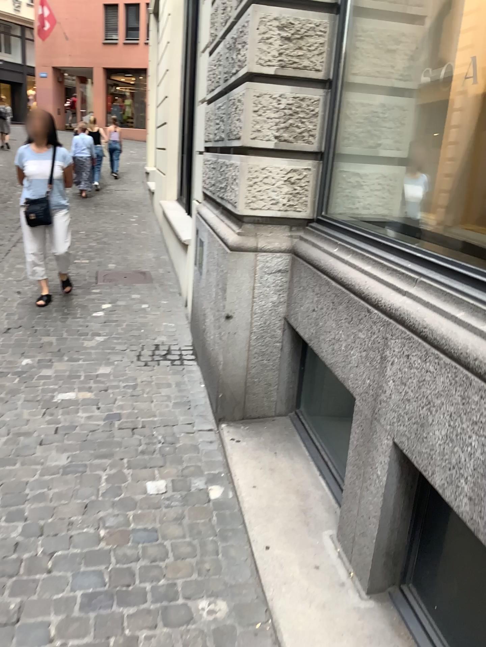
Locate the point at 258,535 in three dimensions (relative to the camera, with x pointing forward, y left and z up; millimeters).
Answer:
(2064, -62, -841)

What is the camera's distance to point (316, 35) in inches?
95.3

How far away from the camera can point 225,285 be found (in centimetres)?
285

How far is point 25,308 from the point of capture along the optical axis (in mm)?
4781

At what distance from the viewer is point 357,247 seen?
2.05 m

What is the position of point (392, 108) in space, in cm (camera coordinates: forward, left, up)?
(268, -75, 103)

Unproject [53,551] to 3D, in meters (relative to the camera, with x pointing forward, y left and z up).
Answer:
(1.94, 0.68, -0.85)

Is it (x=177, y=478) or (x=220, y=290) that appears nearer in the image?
(x=177, y=478)

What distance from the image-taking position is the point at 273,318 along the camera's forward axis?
110 inches

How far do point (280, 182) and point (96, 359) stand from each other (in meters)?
1.95

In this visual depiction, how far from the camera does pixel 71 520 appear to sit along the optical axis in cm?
211

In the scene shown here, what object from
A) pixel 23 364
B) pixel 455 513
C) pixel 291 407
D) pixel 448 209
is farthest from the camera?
pixel 448 209

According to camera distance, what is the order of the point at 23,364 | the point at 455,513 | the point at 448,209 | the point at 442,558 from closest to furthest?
the point at 455,513 < the point at 442,558 < the point at 23,364 < the point at 448,209

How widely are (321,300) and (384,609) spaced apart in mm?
1140

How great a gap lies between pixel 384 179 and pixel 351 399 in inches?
46.0

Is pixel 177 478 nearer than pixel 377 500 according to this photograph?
No

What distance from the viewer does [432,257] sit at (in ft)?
5.62

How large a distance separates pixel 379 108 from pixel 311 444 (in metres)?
1.69

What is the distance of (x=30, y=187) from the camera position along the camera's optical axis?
4504 mm

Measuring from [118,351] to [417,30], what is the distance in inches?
109

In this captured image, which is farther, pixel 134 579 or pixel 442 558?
pixel 134 579

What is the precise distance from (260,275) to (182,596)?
1.49m

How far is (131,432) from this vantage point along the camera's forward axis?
2832 mm
